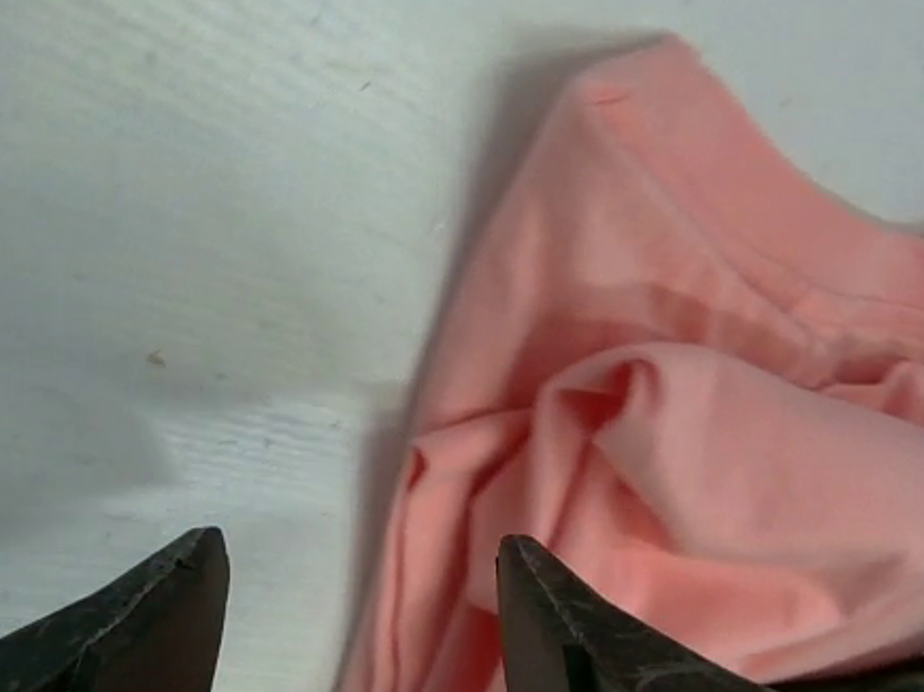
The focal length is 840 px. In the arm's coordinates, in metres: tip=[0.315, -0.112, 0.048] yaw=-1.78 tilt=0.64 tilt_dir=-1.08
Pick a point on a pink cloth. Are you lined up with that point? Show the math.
Pink cloth: pixel (741, 394)
Spot straight below the gripper: (284, 470)
Error right in the picture ≈ 0.102 m
Error up in the picture ≈ 0.006 m
Picture right, in the arm's axes = (cos(yaw), sin(yaw)) = (cos(-1.78), sin(-1.78)) = (-0.208, -0.978)
Picture up, in the arm's axes = (-sin(yaw), cos(yaw)) = (0.978, -0.208)
Move = error right × picture right + error up × picture up = 0.102 × (-0.208, -0.978) + 0.006 × (0.978, -0.208) = (-0.015, -0.101) m
Target = tip + move = (0.315, -0.112) + (-0.015, -0.101) = (0.300, -0.213) m
Distance to move = √((-0.015)² + (-0.101)²) = 0.102 m
Lined up (within 0.02 m)? 0.102 ≥ 0.02, so no
